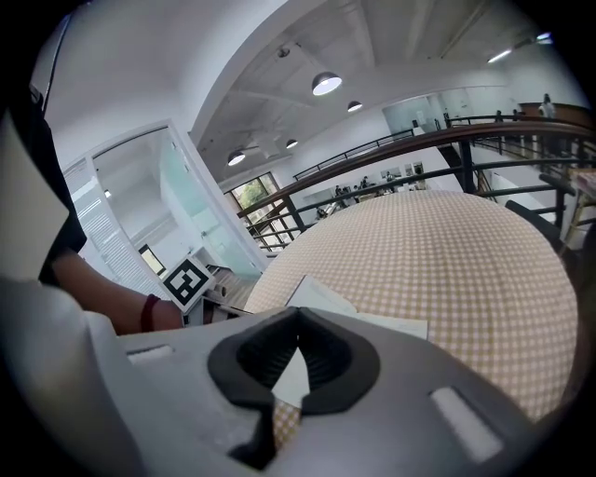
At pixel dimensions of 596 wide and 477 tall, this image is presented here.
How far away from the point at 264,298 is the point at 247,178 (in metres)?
6.352

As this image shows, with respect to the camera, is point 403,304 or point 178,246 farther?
point 178,246

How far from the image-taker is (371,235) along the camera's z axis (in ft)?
1.615

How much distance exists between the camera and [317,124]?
550.4 centimetres

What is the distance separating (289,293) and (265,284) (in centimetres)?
16.7

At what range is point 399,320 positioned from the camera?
22.3cm

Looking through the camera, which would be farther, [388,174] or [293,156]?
[293,156]

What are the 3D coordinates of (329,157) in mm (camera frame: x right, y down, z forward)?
(1521, -4182, 6727)

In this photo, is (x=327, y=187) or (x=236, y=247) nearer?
(x=236, y=247)

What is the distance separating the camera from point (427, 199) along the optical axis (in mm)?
457

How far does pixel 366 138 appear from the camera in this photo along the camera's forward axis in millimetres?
5452

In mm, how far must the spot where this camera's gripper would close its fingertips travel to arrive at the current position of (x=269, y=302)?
420

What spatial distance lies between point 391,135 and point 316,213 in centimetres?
541.8

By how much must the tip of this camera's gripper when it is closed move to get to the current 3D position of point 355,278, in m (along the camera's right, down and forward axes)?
(0.163, 0.063, 0.269)

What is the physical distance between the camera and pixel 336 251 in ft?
1.730

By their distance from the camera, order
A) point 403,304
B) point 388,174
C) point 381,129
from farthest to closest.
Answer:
point 388,174 > point 381,129 > point 403,304

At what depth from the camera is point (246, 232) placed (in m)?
1.782

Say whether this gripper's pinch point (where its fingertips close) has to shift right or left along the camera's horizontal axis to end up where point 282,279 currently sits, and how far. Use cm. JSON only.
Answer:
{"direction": "left", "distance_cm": 6.5}

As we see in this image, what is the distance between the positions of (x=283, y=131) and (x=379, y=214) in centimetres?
689.3

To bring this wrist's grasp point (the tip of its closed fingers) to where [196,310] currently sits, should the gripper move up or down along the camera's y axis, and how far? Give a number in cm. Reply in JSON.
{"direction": "down", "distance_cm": 4.7}

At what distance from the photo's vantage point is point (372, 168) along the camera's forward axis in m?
5.798

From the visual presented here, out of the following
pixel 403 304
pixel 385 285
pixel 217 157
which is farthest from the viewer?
pixel 217 157

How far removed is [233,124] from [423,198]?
528.9cm

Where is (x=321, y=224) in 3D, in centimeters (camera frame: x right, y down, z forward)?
(12.5, -7.2, 80.8)

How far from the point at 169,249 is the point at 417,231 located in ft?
16.202

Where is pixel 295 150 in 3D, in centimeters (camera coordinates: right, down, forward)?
(-25.9, -491.6, 718.8)

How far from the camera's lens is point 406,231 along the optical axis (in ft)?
1.326
